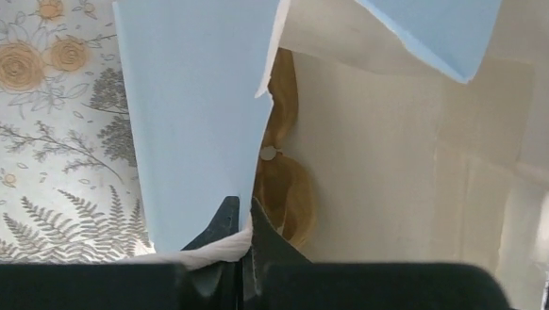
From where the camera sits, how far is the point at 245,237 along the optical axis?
0.099m

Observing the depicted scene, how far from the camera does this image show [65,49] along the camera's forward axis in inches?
12.94

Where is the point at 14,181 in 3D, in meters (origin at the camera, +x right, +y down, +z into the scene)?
(-0.219, 0.022, 0.327)

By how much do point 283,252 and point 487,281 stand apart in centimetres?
6.0

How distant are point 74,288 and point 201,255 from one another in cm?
5.6

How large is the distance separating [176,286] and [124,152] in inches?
13.82

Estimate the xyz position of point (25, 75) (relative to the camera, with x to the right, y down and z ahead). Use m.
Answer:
(-0.205, -0.065, 0.319)

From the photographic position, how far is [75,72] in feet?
1.098

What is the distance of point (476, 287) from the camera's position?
0.035m

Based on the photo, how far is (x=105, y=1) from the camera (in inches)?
13.24

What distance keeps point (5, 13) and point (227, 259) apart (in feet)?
1.081

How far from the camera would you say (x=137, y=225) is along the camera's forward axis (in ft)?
1.237

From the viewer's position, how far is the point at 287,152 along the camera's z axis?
329mm

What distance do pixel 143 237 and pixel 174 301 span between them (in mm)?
372

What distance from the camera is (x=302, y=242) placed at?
301 mm

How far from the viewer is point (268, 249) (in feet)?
0.303

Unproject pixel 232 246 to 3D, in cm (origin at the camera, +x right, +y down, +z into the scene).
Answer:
(-1.0, 2.1, 9.3)

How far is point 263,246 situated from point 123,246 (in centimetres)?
32.0
